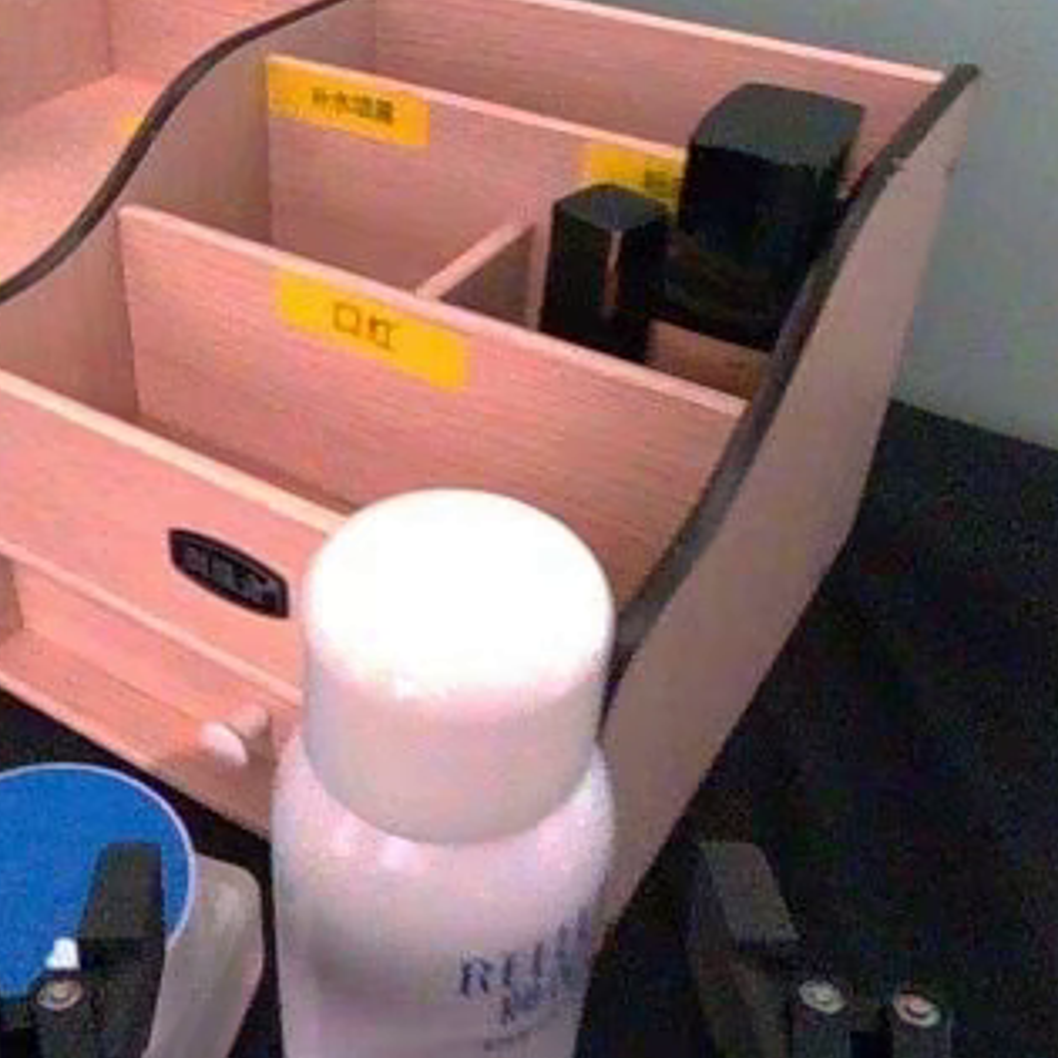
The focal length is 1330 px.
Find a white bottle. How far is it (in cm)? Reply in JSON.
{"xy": [438, 804], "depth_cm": 14.5}
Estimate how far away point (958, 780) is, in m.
0.311
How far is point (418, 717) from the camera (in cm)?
13.9
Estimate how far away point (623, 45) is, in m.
0.343
